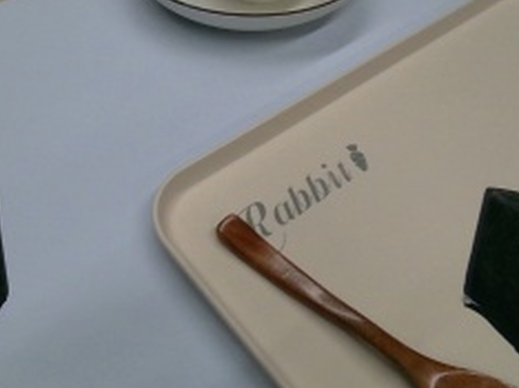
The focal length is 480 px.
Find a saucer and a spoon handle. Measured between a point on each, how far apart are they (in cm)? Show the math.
Saucer: at (300, 9), depth ~ 31.1 cm
Spoon handle: at (251, 249), depth ~ 23.9 cm
Offset across the image ~ 15.3 cm
Depth offset = 31.1 - 23.9 = 7.2 cm
Straight-line distance = sqrt(offset across the image**2 + depth offset**2) = sqrt(15.3**2 + 7.2**2) = 16.9 cm
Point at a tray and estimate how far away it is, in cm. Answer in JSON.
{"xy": [517, 100], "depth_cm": 30.5}
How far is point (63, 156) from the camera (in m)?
0.282
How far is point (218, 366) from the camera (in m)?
0.214
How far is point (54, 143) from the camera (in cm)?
28.8
